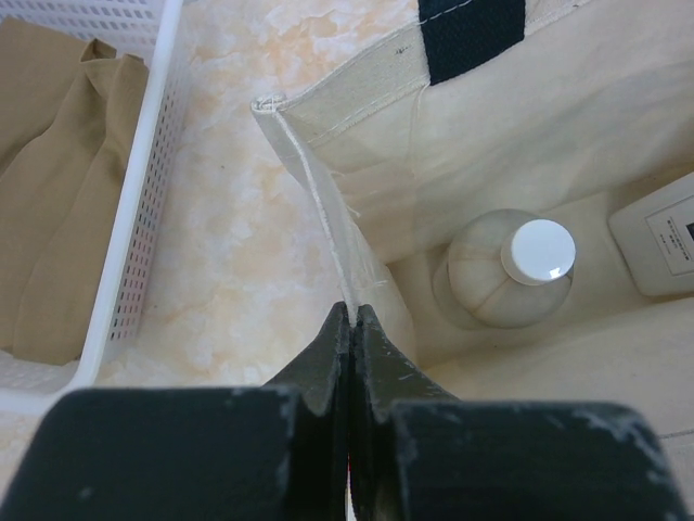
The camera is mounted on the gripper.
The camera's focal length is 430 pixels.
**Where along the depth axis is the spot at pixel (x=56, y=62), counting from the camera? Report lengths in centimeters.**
32 cm.

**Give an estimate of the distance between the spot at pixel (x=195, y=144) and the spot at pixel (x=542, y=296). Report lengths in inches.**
13 in.

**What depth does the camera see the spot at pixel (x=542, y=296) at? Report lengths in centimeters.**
23 cm.

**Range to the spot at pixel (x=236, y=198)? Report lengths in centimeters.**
40 cm.

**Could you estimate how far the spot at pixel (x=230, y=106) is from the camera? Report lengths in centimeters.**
41 cm.

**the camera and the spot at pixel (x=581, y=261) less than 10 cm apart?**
No.

